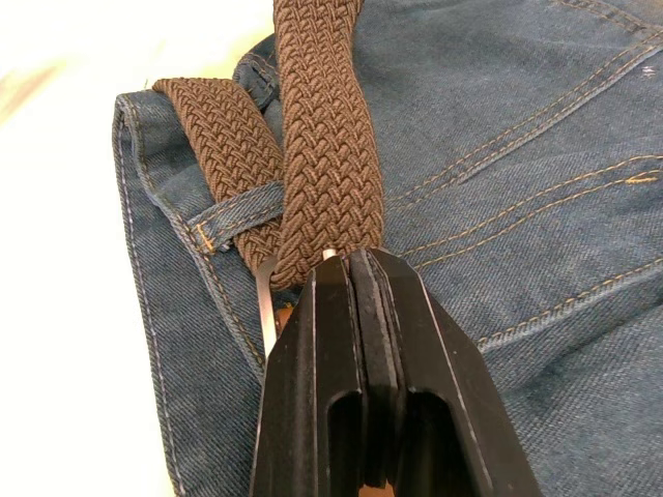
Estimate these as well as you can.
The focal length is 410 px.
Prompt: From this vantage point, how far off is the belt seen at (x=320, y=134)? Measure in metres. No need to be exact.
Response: It's about 0.11 metres away.

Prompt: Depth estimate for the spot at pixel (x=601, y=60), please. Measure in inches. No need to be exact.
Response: 6 inches, roughly.

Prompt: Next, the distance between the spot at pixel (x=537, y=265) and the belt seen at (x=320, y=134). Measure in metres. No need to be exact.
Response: It comes to 0.07 metres.

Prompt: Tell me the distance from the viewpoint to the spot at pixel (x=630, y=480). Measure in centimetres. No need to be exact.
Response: About 8 centimetres.

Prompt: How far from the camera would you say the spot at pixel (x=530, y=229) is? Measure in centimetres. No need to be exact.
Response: That's 12 centimetres.

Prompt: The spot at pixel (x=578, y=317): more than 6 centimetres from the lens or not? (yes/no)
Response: yes

